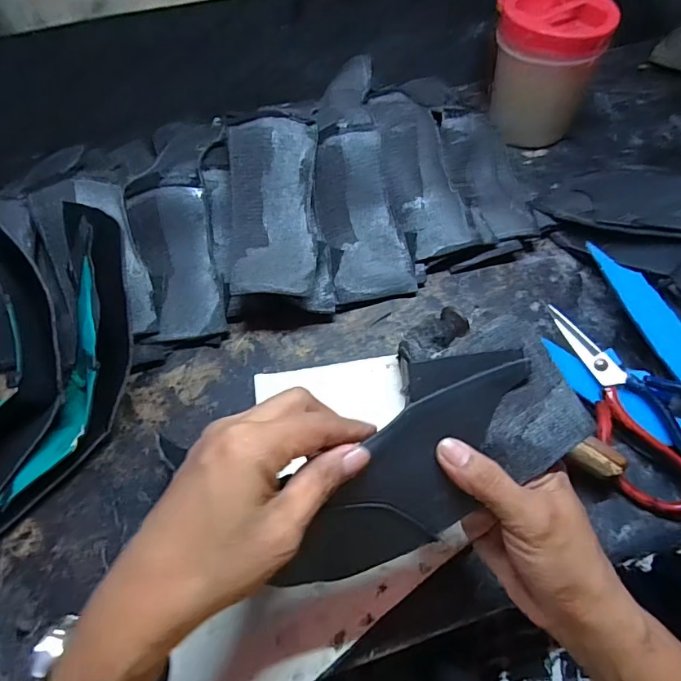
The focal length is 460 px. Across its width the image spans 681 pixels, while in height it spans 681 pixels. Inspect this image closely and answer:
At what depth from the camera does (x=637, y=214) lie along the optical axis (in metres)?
0.43

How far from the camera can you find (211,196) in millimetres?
496

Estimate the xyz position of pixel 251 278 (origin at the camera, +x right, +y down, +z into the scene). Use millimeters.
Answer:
(-84, -59, 434)

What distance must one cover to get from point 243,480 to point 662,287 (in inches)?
16.13

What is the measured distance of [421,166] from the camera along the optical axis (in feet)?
1.62

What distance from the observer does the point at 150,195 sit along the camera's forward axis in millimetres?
482

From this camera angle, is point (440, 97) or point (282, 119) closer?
point (282, 119)

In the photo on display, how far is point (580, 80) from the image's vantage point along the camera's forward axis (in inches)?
21.22

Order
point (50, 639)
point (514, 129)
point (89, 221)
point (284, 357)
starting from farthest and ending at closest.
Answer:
point (514, 129)
point (284, 357)
point (89, 221)
point (50, 639)

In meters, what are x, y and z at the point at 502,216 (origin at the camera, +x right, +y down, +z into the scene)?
(0.177, -0.135, 0.504)

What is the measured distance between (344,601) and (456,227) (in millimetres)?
363

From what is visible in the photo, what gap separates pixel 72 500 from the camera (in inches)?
15.22

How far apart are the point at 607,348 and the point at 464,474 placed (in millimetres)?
283

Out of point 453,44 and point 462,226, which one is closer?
point 462,226

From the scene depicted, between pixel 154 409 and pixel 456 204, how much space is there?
14.59 inches

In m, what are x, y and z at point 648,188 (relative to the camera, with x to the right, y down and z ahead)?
(0.297, -0.147, 0.445)

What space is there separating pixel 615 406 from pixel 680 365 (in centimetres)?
6.9

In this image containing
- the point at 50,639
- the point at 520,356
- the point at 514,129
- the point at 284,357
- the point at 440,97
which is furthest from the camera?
the point at 440,97

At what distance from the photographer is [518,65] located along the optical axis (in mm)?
529

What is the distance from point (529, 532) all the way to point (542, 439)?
0.162 ft

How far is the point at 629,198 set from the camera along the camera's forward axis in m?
0.45

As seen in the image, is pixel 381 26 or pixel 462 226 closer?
pixel 462 226

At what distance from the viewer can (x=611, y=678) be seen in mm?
238
